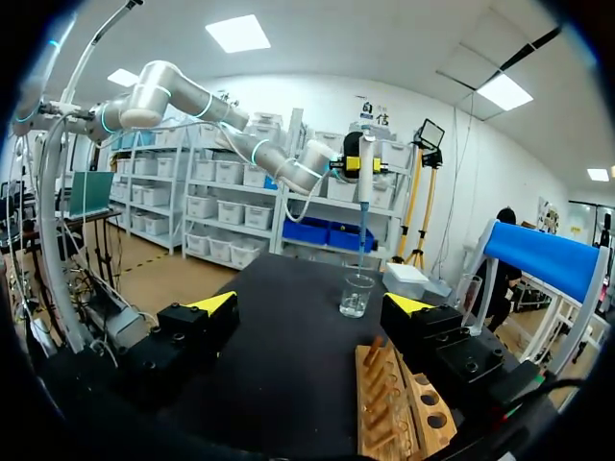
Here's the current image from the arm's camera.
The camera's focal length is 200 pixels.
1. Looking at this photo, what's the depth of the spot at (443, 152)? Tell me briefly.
Roughly 2.1 meters.
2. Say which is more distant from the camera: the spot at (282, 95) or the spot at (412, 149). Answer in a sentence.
The more distant is the spot at (282, 95).
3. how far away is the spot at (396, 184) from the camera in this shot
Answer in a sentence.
The spot at (396, 184) sits about 2.0 meters away.
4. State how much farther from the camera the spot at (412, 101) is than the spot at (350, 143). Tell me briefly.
By about 1.6 meters.
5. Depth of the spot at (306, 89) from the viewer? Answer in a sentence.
The spot at (306, 89) sits about 2.2 meters away.
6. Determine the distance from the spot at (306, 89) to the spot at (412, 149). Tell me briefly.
approx 1.5 meters
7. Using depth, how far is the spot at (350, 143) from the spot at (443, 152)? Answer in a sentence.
It's about 2.4 meters.
